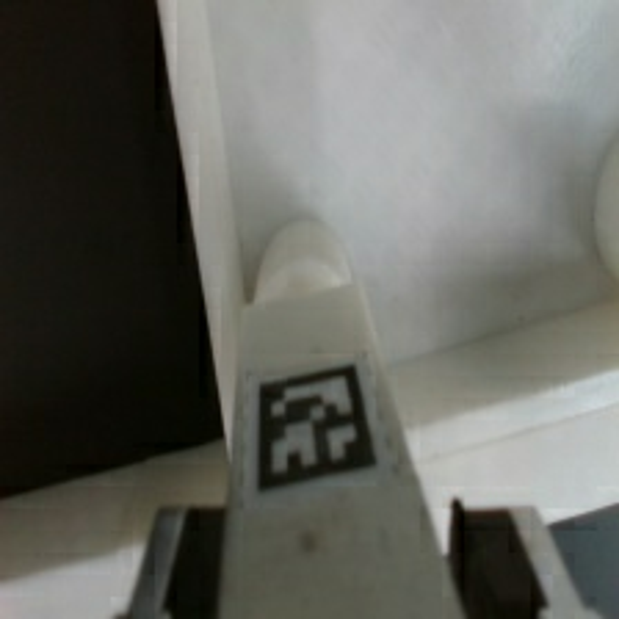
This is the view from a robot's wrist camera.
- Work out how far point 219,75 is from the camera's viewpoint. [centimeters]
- 13.4 centimetres
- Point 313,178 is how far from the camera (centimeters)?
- 14.1 centimetres
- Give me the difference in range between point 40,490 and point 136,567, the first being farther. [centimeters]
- 2.7 centimetres
